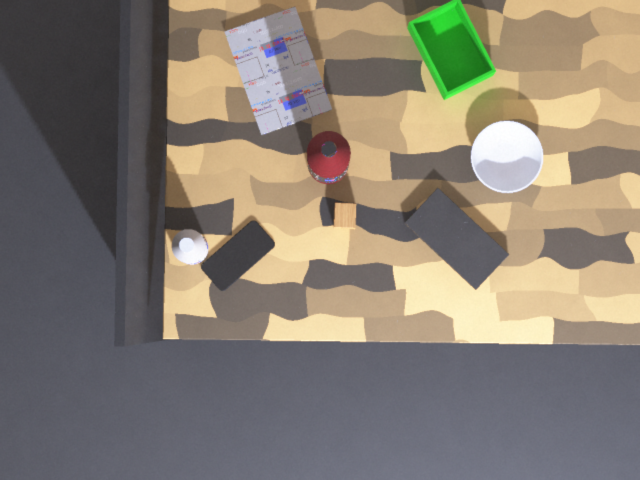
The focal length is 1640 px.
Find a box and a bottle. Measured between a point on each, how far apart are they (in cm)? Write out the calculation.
Box: at (456, 238), depth ≈ 346.0 cm
Bottle: at (189, 246), depth ≈ 334.1 cm
Gap across the image ≈ 55.5 cm
Depth gap = 346.0 − 334.1 = 11.9 cm
Total distance = √(gap across the image² + depth gap²) = √(55.5² + 11.9²) = 56.8 cm
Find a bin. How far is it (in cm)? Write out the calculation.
Position in the image: (451, 48)
Edges: (432, 11), (470, 86)
Span in pixels = √((470 − 432)² + (86 − 11)²) = 84 px
Physical span ≈ 18.6 cm
Distance from the camera = focal length × physical span ÷ span in pixels = 1640 × 18.6 ÷ 84 = 363.1 cm
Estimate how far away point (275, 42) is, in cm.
349.3
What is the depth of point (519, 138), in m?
3.48
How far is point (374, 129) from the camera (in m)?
3.50
